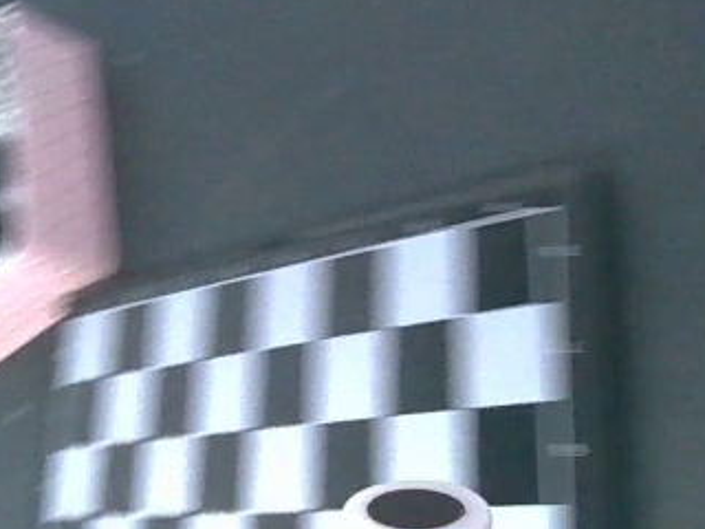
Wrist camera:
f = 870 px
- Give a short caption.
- Blurry checkered board on a dark surface
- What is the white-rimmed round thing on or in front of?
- The checkered board
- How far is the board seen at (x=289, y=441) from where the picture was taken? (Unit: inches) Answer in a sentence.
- I'd say 12.6 inches.
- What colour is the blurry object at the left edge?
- It is pink.
